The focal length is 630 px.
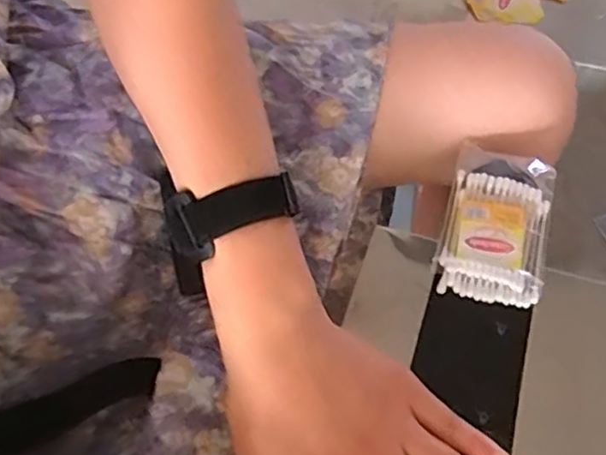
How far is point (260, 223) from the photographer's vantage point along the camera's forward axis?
31.5cm

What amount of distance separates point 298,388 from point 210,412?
64 mm

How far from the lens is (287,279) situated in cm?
31.9

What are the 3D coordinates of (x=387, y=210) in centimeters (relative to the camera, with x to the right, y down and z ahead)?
(7.0, -1.4, 51.7)

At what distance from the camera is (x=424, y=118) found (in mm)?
415

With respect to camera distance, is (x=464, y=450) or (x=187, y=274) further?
(x=187, y=274)

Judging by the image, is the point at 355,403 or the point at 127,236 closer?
the point at 355,403

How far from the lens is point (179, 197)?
32.0 centimetres

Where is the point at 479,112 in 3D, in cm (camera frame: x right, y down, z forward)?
(11.9, -7.7, 41.1)

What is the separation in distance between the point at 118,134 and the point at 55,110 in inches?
1.56

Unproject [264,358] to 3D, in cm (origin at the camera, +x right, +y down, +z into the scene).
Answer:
(-1.7, 6.1, 31.3)

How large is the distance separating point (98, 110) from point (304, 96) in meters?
0.117

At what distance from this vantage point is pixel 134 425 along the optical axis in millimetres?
400

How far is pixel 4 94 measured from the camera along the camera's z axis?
359mm

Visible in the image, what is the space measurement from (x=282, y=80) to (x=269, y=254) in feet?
0.424

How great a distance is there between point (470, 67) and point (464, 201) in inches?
3.85

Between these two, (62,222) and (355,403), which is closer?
(355,403)

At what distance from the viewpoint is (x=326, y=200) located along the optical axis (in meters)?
0.382

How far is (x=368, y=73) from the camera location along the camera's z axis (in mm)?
396

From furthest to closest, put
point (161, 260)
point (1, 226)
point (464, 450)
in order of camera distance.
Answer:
point (161, 260) → point (1, 226) → point (464, 450)

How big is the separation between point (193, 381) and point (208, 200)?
0.352ft

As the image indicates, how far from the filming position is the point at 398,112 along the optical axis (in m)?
0.416

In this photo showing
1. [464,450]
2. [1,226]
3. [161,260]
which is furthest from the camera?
[161,260]
